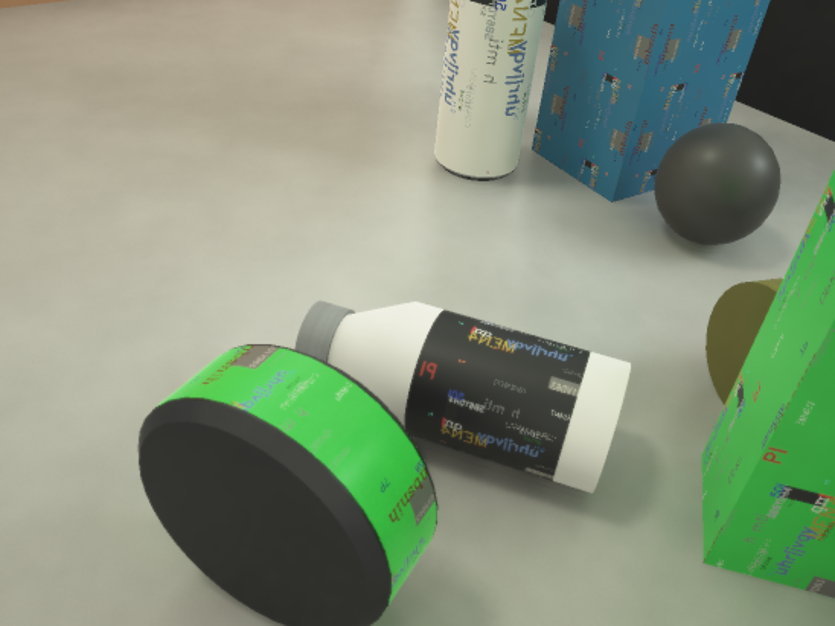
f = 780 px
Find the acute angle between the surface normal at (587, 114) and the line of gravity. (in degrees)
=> 90
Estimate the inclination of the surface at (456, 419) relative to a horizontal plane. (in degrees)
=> 80
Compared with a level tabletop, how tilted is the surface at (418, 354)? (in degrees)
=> 35
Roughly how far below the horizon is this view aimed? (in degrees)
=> 37
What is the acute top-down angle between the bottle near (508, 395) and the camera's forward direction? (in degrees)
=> 74
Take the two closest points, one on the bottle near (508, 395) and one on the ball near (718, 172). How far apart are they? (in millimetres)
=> 152
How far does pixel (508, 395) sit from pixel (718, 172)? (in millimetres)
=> 208
